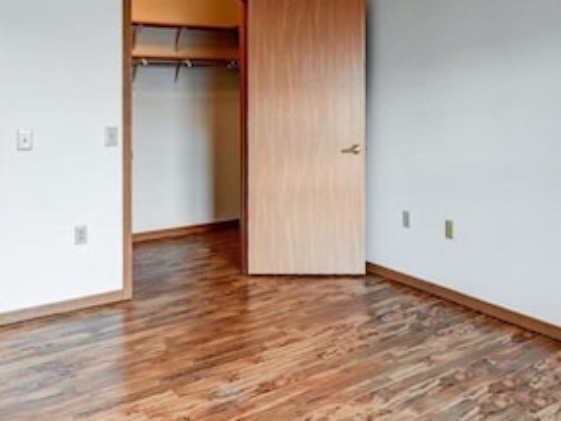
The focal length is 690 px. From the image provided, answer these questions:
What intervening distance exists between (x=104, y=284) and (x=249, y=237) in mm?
1139

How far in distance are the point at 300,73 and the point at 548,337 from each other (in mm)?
2514

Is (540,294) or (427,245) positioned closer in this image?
(540,294)

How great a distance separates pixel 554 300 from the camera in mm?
3769

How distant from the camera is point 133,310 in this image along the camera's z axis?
4391 mm

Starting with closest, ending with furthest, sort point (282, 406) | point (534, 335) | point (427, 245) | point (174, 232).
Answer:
point (282, 406)
point (534, 335)
point (427, 245)
point (174, 232)

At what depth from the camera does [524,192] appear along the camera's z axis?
390 cm

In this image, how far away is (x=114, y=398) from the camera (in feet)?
10.0

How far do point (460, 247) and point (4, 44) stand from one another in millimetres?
2983

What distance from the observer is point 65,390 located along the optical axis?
10.4 feet

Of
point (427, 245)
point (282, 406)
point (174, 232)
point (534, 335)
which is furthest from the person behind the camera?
point (174, 232)

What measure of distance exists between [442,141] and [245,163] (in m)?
1.48

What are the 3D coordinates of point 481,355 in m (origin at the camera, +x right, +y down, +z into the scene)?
(1.04, 0.75, 3.51)

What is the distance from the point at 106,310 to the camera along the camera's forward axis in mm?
4397

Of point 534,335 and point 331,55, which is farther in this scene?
point 331,55

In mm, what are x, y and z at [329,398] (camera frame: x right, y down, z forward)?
(216, 816, 2998)

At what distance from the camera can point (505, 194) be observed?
13.2 feet

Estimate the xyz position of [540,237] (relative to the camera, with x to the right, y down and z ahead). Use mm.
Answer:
(1466, 155, 3823)

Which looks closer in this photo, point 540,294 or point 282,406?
point 282,406

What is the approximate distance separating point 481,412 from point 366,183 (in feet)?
8.57

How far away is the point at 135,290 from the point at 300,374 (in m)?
1.92

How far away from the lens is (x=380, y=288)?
15.8 ft

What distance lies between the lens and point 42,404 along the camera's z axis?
302 centimetres
